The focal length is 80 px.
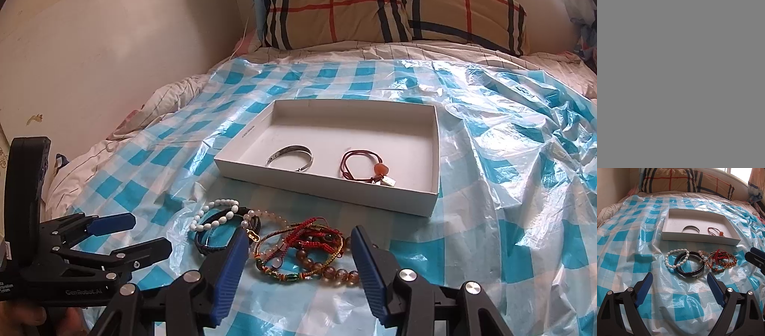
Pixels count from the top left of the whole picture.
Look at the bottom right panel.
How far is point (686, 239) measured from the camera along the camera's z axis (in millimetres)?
247

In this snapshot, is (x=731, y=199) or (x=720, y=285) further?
(x=731, y=199)

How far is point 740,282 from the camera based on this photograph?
17.1 cm

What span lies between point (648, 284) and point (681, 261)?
0.13 meters

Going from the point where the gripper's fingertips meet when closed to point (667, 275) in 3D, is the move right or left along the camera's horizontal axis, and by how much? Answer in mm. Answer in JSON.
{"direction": "left", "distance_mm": 27}

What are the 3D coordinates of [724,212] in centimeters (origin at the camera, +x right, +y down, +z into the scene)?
(30.6, -27.9, 45.6)

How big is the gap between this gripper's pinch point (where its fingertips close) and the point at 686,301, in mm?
62

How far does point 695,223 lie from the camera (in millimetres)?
324

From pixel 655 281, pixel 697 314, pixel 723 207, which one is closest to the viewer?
pixel 697 314

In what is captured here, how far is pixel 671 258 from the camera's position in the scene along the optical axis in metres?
0.22

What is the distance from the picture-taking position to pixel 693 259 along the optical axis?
8.64 inches

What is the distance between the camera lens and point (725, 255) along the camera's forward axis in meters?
0.23

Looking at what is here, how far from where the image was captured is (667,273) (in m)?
0.18

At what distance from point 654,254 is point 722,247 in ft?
0.75

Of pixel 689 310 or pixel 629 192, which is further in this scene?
pixel 629 192

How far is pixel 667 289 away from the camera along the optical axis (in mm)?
147

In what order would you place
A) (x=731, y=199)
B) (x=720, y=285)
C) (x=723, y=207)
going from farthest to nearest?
(x=731, y=199) → (x=723, y=207) → (x=720, y=285)

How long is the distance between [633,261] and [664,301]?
0.14 meters

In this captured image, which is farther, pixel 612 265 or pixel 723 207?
pixel 723 207

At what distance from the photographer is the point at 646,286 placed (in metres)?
0.09

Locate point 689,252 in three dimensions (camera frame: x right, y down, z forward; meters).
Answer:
(0.024, 0.001, 0.223)

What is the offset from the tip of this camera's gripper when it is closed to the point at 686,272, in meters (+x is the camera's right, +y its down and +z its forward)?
(0.017, 0.012, 0.052)

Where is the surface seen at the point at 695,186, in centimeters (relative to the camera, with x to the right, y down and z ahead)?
(16.4, -73.0, 65.7)

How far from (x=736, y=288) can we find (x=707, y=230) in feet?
0.79

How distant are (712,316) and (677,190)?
980 mm

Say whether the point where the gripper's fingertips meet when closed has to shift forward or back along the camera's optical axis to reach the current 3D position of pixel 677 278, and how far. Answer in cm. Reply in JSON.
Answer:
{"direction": "forward", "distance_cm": 5.0}

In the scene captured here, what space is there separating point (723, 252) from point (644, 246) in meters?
0.25
